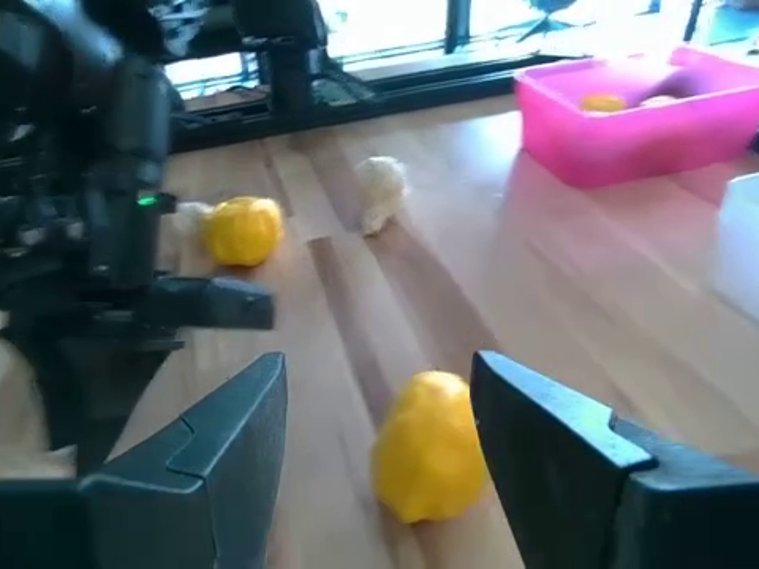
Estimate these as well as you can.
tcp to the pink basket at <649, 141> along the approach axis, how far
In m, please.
The pink basket at <649, 141>: 0.326m.
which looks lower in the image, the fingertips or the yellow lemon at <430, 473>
The yellow lemon at <430, 473> is lower in the image.
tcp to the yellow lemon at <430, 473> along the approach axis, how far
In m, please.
The yellow lemon at <430, 473>: 0.067m.
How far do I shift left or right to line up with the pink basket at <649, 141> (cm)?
Close to 23.5cm right.
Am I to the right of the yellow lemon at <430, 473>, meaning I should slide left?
Nope
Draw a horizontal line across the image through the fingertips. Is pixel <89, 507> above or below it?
Pixel <89, 507> appears below the fingertips in the image.
